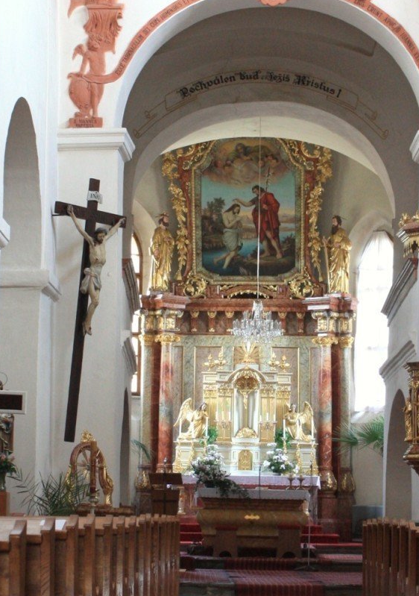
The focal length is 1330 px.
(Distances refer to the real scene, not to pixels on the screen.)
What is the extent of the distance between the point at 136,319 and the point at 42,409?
12.9 meters

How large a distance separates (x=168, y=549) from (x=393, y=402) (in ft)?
26.5

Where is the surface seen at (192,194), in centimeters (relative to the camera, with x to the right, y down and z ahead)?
(-31, -194, 2482)

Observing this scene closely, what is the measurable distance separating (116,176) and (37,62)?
1.86m

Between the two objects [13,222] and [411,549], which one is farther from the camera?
[13,222]

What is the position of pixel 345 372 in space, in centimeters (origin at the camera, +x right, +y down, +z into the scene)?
(250, 137, 2433)

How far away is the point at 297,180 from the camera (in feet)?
81.4

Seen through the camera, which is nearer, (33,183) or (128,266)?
(33,183)

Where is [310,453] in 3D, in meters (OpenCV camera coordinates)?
(1.79, 2.76, 23.46)

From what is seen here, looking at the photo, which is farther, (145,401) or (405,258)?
(145,401)

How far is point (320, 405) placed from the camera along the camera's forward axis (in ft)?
78.6

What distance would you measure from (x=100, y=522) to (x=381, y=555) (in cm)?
379

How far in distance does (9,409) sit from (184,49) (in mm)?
8476

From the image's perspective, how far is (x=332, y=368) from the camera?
2423cm

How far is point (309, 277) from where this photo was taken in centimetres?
2481

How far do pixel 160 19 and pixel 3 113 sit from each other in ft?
12.9

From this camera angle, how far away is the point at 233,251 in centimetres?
2503

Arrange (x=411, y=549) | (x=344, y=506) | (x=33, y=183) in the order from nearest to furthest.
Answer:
1. (x=411, y=549)
2. (x=33, y=183)
3. (x=344, y=506)

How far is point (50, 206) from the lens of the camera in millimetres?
12992

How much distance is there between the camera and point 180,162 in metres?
24.5

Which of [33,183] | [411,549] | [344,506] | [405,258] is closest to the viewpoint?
[411,549]

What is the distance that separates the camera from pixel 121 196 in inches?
565

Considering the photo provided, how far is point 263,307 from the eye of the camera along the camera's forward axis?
2452cm
